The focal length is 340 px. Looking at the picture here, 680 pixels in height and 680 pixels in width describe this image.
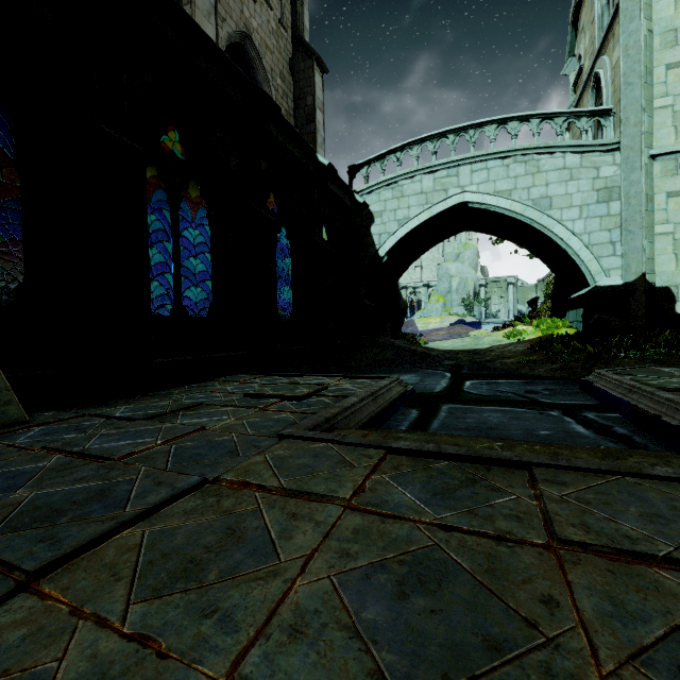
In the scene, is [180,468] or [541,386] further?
[541,386]

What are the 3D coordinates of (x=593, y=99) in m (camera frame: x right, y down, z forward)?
(9.87, -9.37, 13.24)

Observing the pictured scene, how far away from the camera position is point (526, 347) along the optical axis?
37.6ft

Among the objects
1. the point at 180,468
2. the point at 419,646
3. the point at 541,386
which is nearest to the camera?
the point at 419,646

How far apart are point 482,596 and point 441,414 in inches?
135

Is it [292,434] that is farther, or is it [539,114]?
[539,114]

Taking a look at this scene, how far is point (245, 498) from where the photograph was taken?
1648mm

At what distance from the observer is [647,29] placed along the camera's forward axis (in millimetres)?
9812

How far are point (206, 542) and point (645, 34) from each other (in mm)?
15794

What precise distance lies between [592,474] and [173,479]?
2198 millimetres

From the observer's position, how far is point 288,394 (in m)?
4.02

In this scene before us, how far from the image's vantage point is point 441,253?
49.1 metres

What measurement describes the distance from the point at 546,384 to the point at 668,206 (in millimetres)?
8120

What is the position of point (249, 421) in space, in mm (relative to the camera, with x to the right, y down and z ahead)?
(-845, 756, 3164)

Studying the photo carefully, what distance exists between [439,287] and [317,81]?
37388 mm

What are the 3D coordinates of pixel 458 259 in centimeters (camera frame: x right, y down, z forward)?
(1652, -1118, 4741)

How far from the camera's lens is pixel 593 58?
12.7 metres

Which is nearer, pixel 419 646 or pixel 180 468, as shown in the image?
pixel 419 646

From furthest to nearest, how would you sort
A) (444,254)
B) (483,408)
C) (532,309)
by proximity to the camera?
1. (444,254)
2. (532,309)
3. (483,408)

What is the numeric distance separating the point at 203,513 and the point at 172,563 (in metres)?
0.32

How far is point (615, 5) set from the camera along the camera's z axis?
10.6 m

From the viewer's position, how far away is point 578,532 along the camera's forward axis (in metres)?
1.26

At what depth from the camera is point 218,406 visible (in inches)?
150
